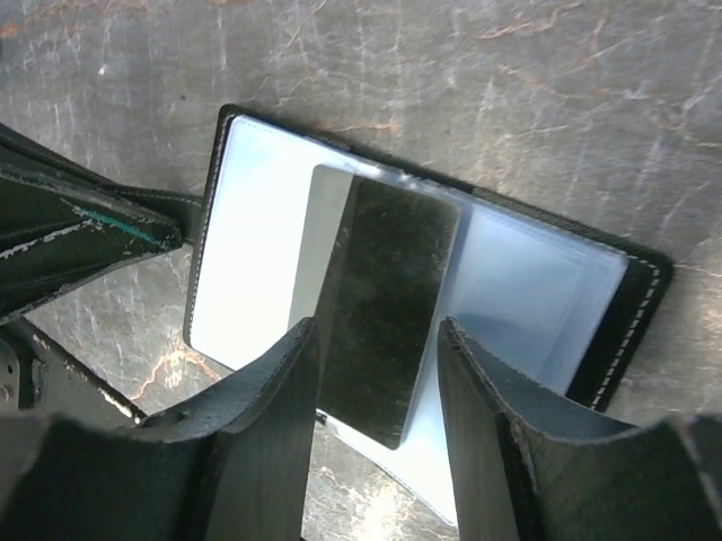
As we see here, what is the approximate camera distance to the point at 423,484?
0.162m

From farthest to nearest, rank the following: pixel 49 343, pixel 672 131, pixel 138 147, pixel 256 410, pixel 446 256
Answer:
pixel 49 343
pixel 138 147
pixel 446 256
pixel 672 131
pixel 256 410

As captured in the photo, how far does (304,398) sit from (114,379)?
0.199m

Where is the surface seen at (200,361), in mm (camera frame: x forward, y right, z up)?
(228, -74, -42)

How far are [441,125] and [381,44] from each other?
1.33 inches

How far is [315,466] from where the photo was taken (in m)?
0.199

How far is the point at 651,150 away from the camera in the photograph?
12.0 centimetres

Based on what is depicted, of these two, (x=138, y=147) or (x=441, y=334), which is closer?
(x=441, y=334)

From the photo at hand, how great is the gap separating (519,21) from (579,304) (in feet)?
0.261

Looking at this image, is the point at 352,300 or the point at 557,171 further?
the point at 352,300

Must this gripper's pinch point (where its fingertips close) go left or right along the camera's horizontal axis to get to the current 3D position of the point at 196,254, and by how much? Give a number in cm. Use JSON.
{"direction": "left", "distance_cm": 7.0}

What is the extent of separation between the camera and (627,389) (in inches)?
5.16

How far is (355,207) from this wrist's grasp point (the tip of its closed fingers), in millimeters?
39

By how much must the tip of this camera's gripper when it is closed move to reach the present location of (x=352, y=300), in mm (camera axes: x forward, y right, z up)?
(13, -8, 7)

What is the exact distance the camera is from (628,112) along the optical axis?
0.121 metres

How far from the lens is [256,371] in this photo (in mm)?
101

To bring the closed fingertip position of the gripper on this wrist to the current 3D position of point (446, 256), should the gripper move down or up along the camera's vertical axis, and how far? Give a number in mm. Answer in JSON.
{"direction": "up", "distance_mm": 21}

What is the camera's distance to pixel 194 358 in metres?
0.229

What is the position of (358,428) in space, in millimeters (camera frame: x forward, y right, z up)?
(169, -1, -55)

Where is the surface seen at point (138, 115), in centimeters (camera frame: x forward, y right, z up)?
(22.5, -10.1, 7.0)

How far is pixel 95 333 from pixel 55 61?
14.2 cm

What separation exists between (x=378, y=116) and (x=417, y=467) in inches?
4.60

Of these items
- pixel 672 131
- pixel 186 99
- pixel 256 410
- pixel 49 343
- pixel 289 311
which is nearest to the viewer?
pixel 256 410

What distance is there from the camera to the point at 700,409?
0.122 meters

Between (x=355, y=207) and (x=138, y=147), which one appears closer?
(x=355, y=207)

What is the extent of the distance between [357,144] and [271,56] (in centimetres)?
5.0

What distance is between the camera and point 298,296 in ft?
0.570
